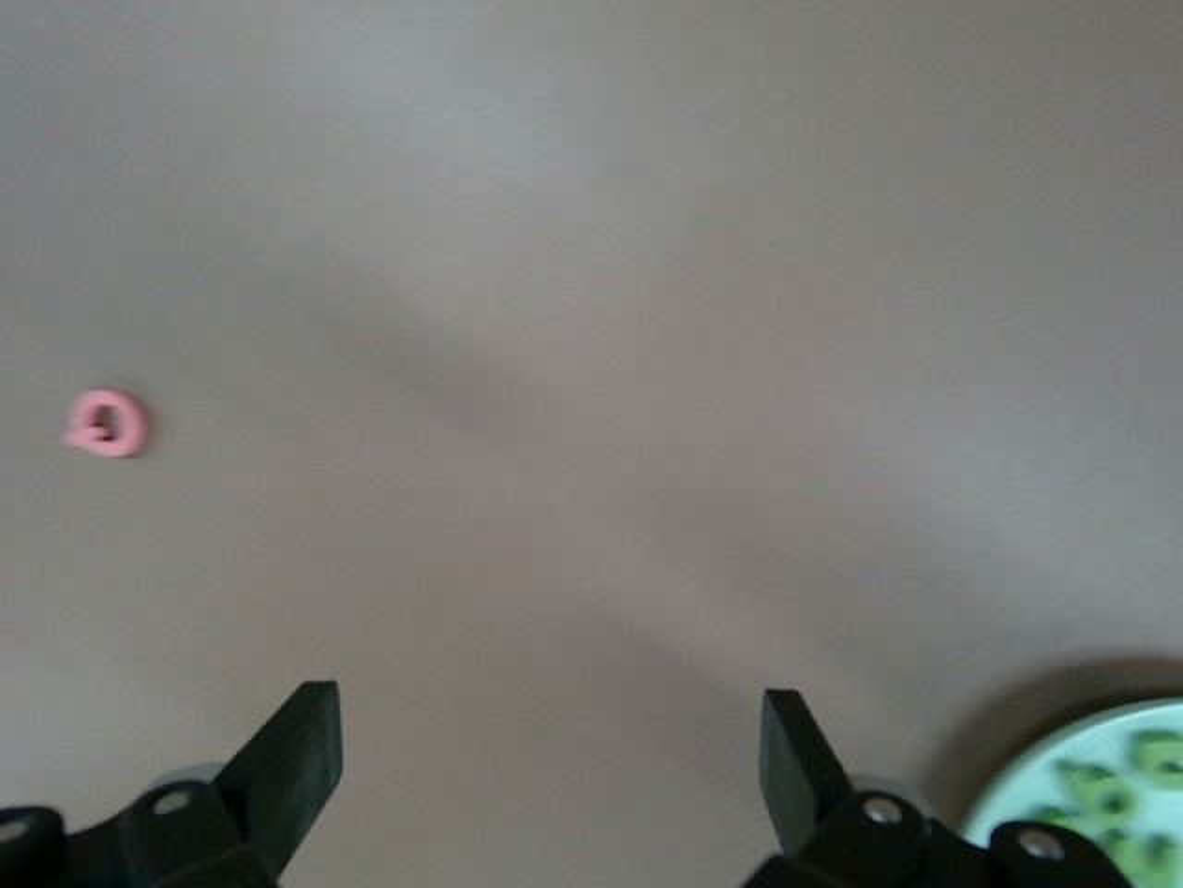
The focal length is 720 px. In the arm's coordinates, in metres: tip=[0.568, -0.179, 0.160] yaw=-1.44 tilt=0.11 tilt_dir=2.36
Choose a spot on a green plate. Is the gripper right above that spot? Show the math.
Green plate: pixel (1082, 787)
Where the gripper would land: (605, 533)
Offset right in the picture ≈ 0.206 m
Offset up in the picture ≈ -0.106 m
Picture right, in the arm's axes = (cos(yaw), sin(yaw)) = (cos(-1.44), sin(-1.44)) = (0.130, -0.991)
Picture up, in the arm's axes = (-sin(yaw), cos(yaw)) = (0.991, 0.130)
Move = offset right × picture right + offset up × picture up = 0.206 × (0.130, -0.991) + (-0.106) × (0.991, 0.130) = (-0.078, -0.218) m
Goal = tip + move = (0.568, -0.179) + (-0.078, -0.218) = (0.490, -0.397) m
Distance to move = √((-0.078)² + (-0.218)²) = 0.232 m
Lined up (within 0.02 m)? 0.232 ≥ 0.02, so no
